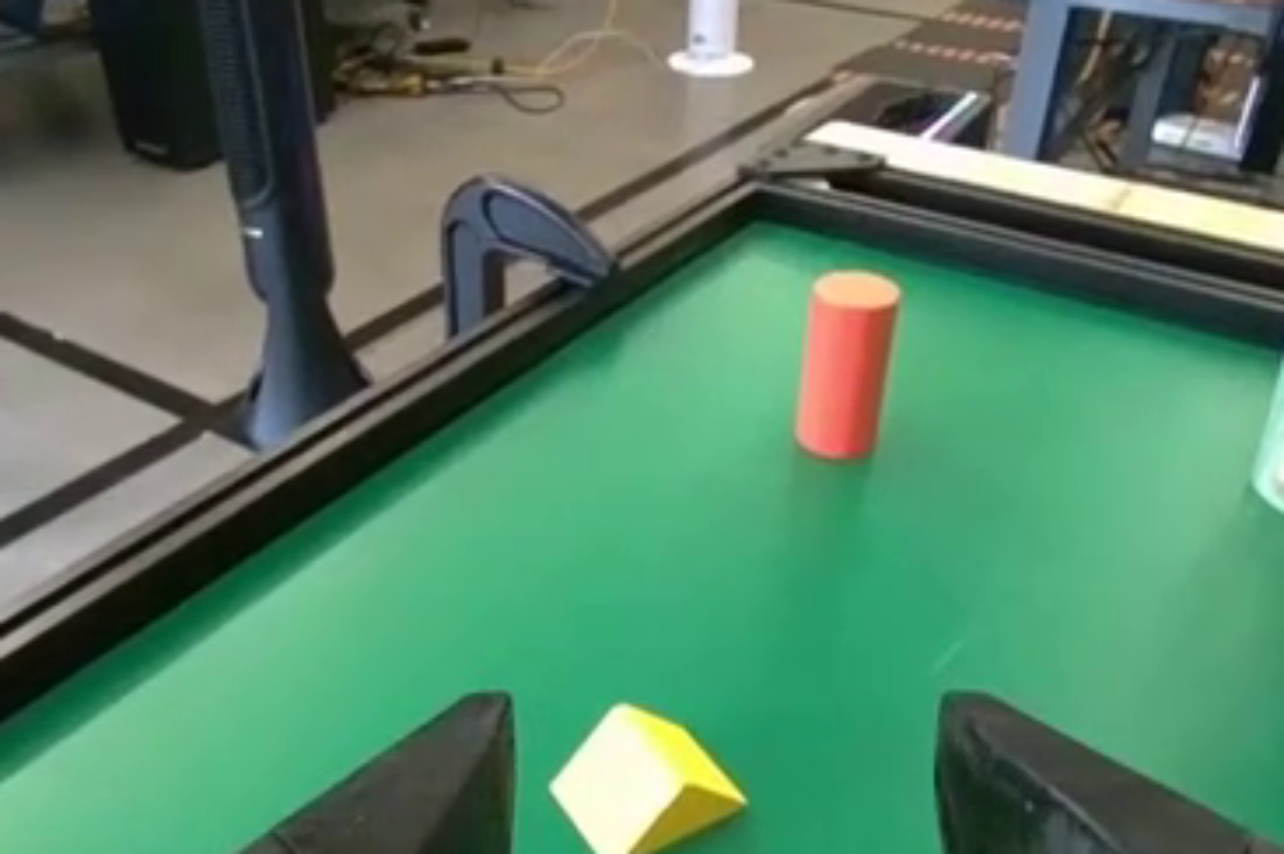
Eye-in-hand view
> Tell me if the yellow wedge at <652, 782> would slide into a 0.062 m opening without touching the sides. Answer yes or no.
yes
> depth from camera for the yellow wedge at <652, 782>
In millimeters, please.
about 267 mm
